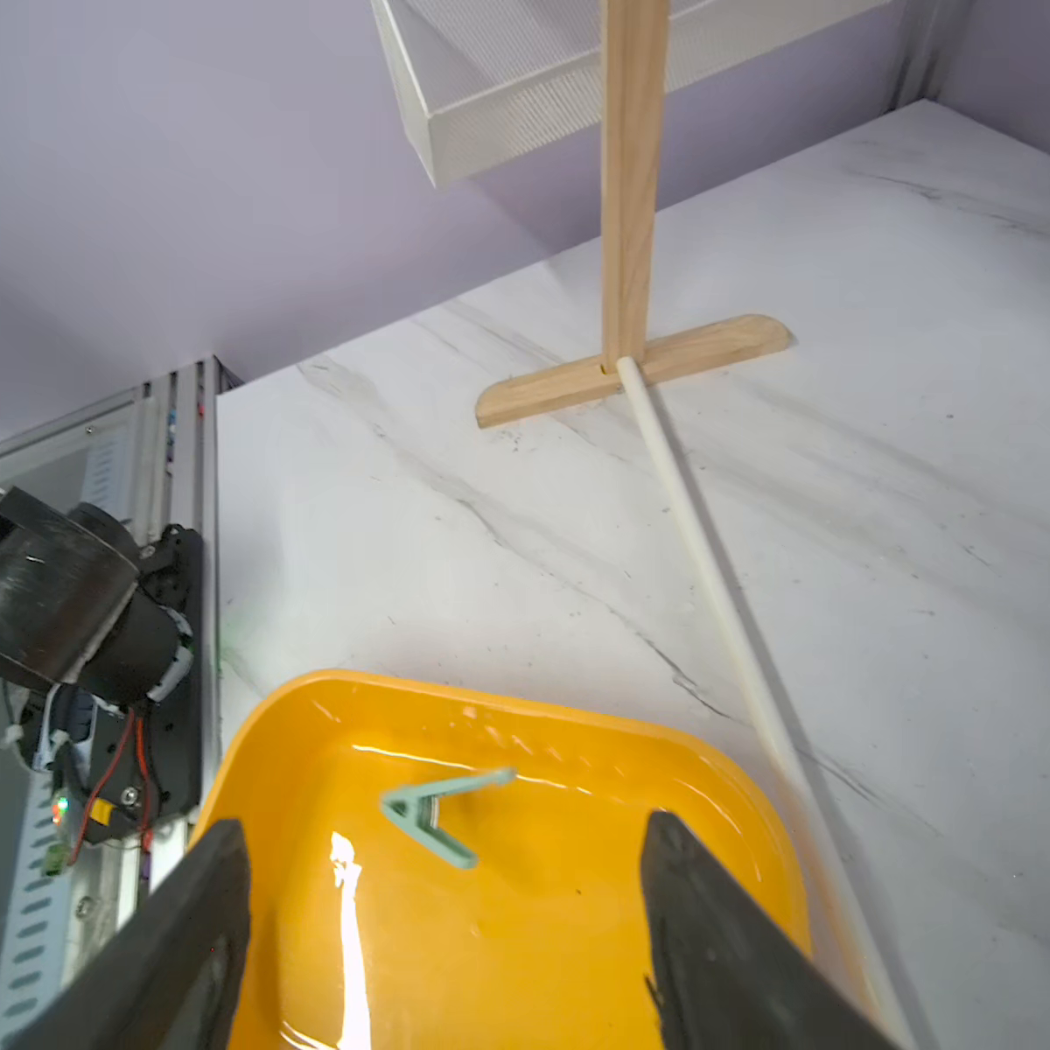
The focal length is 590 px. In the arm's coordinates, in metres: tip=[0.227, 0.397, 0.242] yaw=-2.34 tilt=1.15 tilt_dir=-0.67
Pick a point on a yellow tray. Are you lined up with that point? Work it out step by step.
Yellow tray: pixel (405, 949)
Spot straight below the gripper: (547, 960)
Error right in the picture: about -0.067 m
Error up in the picture: about 0.005 m
Picture right, in the arm's axes = (cos(yaw), sin(yaw)) = (cos(-2.34), sin(-2.34)) = (-0.696, -0.718)
Picture up, in the arm's axes = (-sin(yaw), cos(yaw)) = (0.718, -0.696)
Move = error right * picture right + error up * picture up = -0.067 * (-0.696, -0.718) + 0.005 * (0.718, -0.696) = (0.050, 0.045) m
Goal = tip + move = (0.227, 0.397) + (0.050, 0.045) = (0.277, 0.442) m
Length of the move = sqrt(0.050^2 + 0.045^2) = 0.067 m
Lined up (within 0.02 m)? 0.067 >= 0.02, so no
